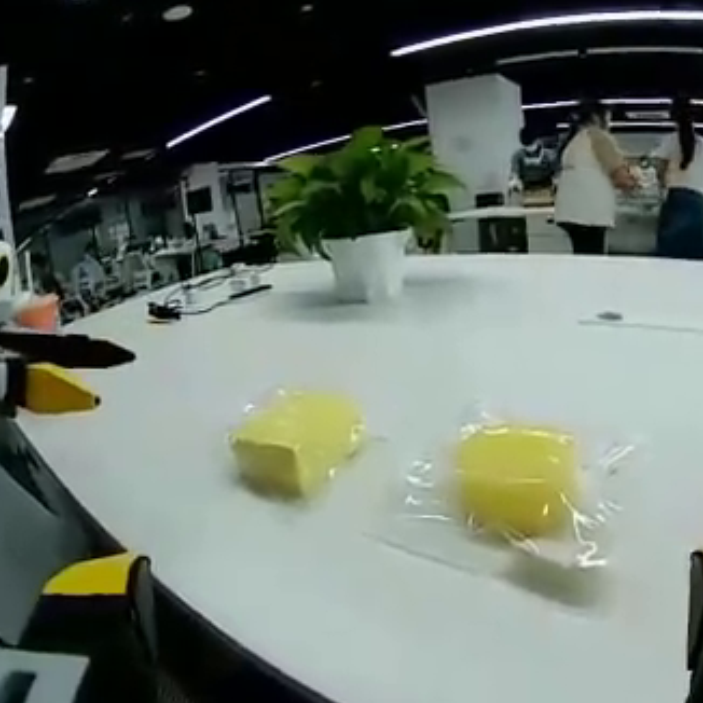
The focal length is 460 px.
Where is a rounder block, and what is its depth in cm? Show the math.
Pixel: (518, 477)
Opposite edges: (453, 481), (579, 481)
Apparent span = 579 − 453 = 126 px
Physical span ≈ 7.4 cm
Distance = focal length × physical span ÷ apparent span = 460 × 7.4 ÷ 126 = 27.0 cm
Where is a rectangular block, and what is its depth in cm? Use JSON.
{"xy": [294, 438], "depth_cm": 31.2}
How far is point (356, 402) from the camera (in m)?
0.451
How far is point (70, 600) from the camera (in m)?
0.063
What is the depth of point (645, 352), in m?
0.488
